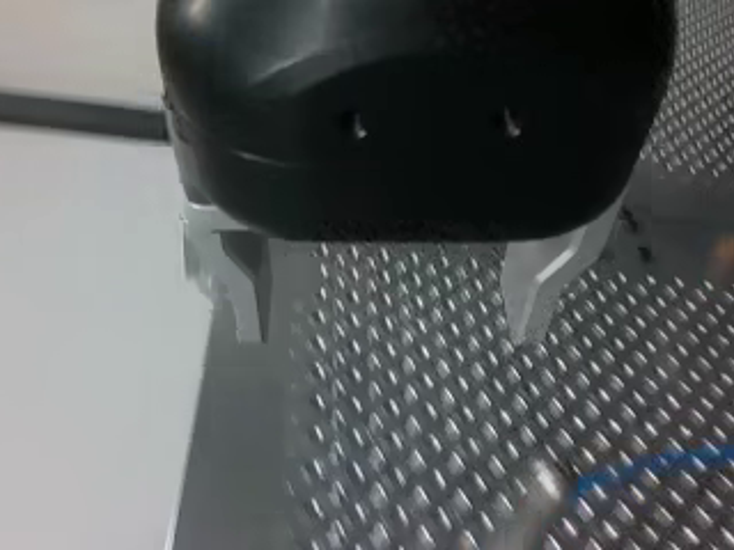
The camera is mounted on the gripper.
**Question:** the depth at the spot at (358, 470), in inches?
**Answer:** Roughly 13.4 inches.

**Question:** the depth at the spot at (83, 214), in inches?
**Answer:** Roughly 19.0 inches.

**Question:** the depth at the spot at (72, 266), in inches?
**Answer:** Roughly 17.4 inches.

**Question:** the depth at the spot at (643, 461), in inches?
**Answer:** Roughly 14.5 inches.

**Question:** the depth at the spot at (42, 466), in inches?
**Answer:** Roughly 12.7 inches.

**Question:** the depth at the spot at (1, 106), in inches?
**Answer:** Roughly 22.4 inches.

